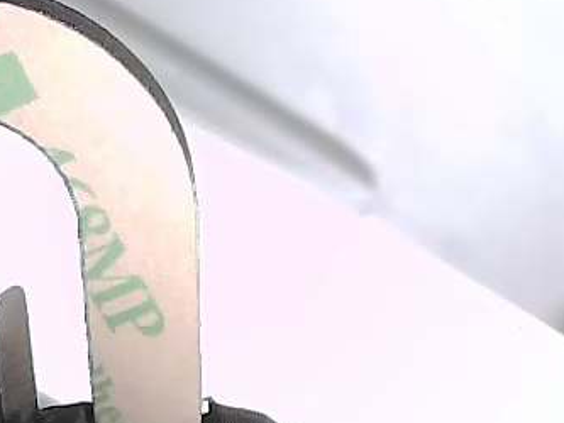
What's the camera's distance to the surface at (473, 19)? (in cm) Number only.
22.5

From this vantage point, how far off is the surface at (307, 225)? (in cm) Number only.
26.7

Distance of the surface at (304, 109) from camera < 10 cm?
nope

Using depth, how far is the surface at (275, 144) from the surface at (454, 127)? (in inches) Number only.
1.5

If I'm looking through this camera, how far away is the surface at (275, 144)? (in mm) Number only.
242

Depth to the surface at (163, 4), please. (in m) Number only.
0.228

